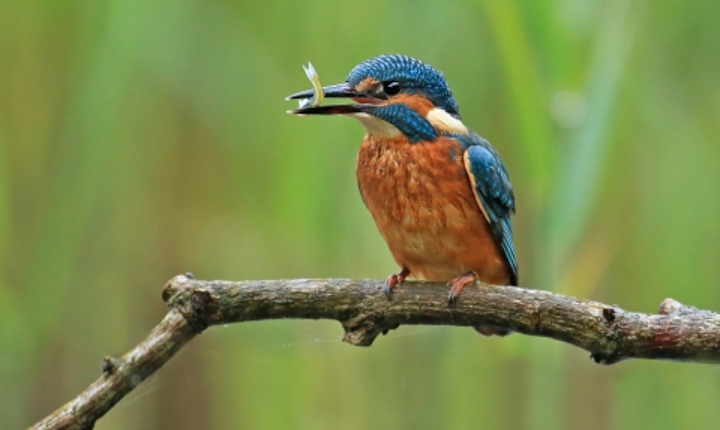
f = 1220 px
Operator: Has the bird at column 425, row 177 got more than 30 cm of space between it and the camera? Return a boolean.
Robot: True
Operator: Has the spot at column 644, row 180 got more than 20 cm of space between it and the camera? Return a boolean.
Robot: True
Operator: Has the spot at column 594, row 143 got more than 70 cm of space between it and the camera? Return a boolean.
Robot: False
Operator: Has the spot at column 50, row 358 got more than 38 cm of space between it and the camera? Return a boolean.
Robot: True
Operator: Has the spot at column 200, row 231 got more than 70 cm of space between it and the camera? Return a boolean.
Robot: False
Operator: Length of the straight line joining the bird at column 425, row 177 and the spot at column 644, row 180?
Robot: About 9.4 cm
